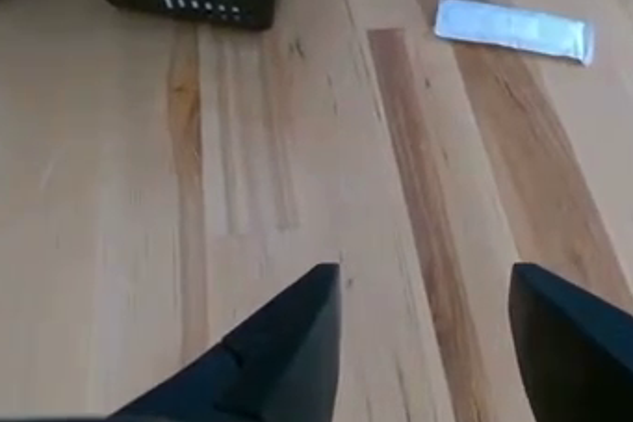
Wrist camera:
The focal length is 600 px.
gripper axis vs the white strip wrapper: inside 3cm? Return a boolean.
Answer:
False
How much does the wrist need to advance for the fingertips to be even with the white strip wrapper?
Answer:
Around 24.9cm
